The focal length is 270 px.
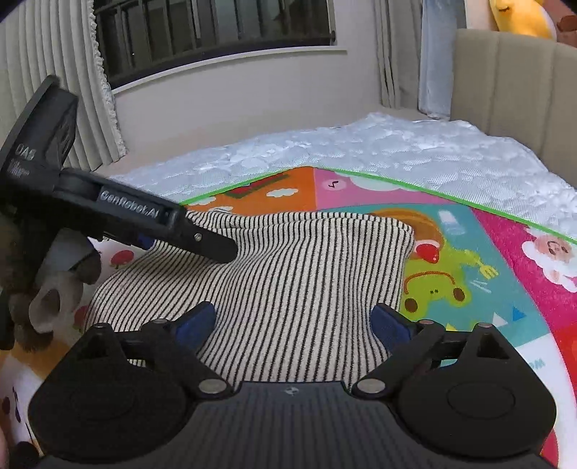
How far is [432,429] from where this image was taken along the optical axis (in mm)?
39

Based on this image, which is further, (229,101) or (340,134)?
(229,101)

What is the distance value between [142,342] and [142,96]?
1.490 meters

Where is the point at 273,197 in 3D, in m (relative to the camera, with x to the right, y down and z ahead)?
(-0.022, -0.059, 0.334)

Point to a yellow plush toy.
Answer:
[522,18]

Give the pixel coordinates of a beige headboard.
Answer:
[511, 90]

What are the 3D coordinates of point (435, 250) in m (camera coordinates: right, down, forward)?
(0.136, 0.005, 0.229)

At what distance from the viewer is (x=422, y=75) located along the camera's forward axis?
1.140 meters

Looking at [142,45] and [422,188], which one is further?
[142,45]

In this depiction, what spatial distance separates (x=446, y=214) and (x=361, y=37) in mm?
1452

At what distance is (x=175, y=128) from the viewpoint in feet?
4.097

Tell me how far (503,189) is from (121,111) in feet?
5.233

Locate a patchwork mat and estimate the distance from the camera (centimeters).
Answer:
[505, 260], 20.4 centimeters

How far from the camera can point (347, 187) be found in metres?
0.330

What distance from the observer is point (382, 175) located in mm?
370

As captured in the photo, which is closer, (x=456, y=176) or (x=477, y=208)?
(x=477, y=208)

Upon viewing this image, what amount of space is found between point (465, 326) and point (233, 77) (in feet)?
4.711

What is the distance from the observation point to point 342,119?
1.135m

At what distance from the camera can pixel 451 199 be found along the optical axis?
0.293 meters

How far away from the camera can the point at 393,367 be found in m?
0.064

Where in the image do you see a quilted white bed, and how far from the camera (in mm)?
(396,144), 471 mm
